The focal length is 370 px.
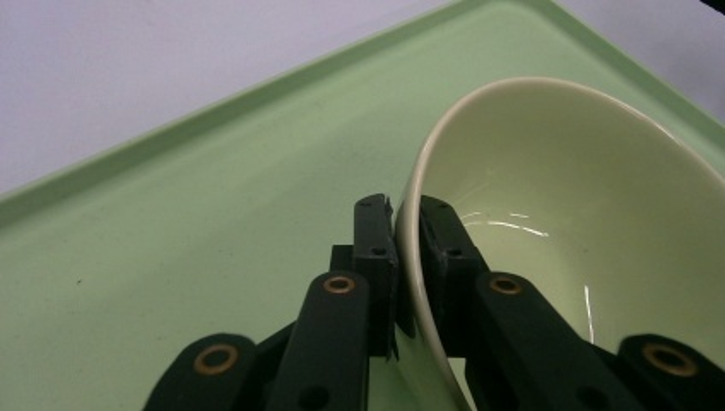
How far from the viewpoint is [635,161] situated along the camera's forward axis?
114 millimetres

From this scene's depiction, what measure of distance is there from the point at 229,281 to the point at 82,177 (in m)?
0.066

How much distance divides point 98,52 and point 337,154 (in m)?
0.124

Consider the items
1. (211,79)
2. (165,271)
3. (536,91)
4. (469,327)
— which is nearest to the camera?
(469,327)

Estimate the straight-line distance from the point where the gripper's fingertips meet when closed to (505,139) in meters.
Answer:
0.048

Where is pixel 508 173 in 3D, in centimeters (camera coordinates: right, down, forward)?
(5.5, -1.2, 14.1)

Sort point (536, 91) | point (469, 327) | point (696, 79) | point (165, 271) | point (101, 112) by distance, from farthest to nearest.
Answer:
point (696, 79)
point (101, 112)
point (165, 271)
point (536, 91)
point (469, 327)

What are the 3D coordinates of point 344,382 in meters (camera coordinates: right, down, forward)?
(-0.002, 0.023, 0.049)

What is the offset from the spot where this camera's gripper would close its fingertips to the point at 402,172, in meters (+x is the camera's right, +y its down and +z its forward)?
(0.009, -0.023, 0.063)

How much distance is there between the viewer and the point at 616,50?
0.254 metres

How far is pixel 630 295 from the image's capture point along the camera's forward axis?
12.6cm

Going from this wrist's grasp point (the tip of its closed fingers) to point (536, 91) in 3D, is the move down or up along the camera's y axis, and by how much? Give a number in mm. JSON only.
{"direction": "up", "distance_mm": 39}

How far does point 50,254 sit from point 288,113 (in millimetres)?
107

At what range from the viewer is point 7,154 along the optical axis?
0.142 meters

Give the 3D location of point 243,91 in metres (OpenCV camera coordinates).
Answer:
(-0.053, -0.051, 0.166)

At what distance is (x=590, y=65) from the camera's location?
0.257 m

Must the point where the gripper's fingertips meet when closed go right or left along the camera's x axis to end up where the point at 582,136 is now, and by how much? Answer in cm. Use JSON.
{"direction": "right", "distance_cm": 6.1}

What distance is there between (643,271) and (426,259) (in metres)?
0.090

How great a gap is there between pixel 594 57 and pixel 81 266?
31.9cm

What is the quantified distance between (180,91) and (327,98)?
2.73 inches

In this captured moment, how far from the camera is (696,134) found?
238 millimetres

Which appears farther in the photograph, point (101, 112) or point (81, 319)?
point (101, 112)

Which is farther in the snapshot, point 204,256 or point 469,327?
point 204,256

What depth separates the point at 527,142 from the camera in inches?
4.94

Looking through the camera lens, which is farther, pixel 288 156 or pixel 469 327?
pixel 288 156

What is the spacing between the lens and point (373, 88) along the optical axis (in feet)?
0.653

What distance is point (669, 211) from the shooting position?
0.111 metres
